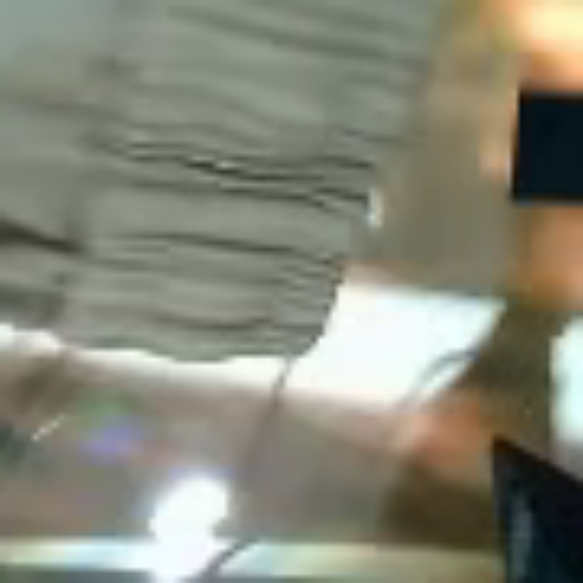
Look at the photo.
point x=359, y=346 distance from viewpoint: 31.6 centimetres
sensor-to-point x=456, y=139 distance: 30.0 centimetres
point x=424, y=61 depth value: 29.4 centimetres
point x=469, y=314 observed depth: 31.1 centimetres
